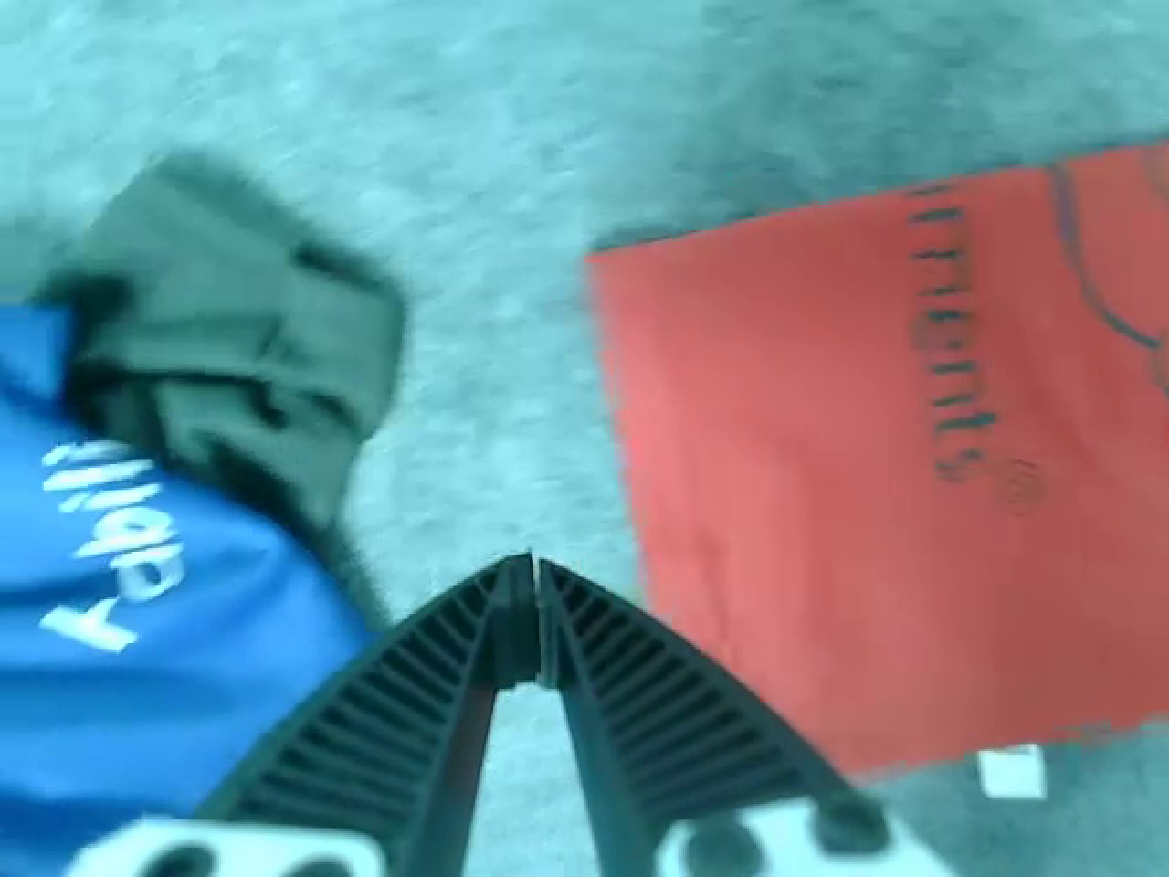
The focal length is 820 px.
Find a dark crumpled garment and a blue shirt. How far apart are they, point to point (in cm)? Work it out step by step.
Dark crumpled garment: pixel (240, 349), depth: about 20.3 cm
Blue shirt: pixel (128, 623), depth: about 19.4 cm
Gap in the image plane: about 6.9 cm
Depth gap = 20.3 - 19.4 = 0.9 cm
Total distance = sqrt(gap in the image plane^2 + depth gap^2) = sqrt(6.9^2 + 0.9^2) = 7.0 cm
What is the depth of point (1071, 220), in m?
0.204
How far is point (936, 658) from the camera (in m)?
0.228
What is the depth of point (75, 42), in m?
0.207
